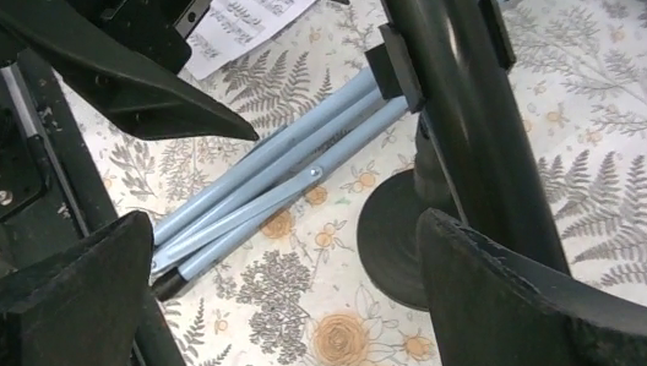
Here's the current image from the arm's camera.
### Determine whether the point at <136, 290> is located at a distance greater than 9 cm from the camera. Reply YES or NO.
YES

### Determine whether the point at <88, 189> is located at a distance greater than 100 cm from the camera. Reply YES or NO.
NO

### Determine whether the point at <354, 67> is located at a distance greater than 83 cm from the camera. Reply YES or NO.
NO

